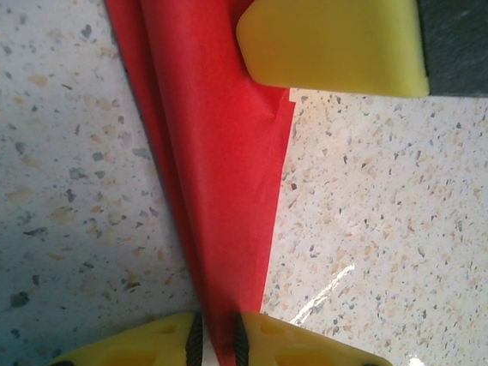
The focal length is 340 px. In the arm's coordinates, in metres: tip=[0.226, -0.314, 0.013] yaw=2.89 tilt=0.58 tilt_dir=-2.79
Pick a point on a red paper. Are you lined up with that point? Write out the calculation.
Red paper: pixel (218, 126)
Where the gripper would land: (218, 327)
Offset right in the picture ≈ -0.003 m
Offset up in the picture ≈ 0.055 m
Picture right, in the arm's axes = (cos(yaw), sin(yaw)) = (cos(2.89), sin(2.89)) = (-0.969, 0.249)
Picture up, in the arm's axes = (-sin(yaw), cos(yaw)) = (-0.249, -0.969)
Move = offset right × picture right + offset up × picture up = -0.003 × (-0.969, 0.249) + 0.055 × (-0.249, -0.969) = (-0.011, -0.054) m
New position = tip + move = (0.226, -0.314) + (-0.011, -0.054) = (0.215, -0.368) m
Distance to move = √((-0.011)² + (-0.054)²) = 0.055 m
Lined up (within 0.02 m)? 0.055 ≥ 0.02, so no
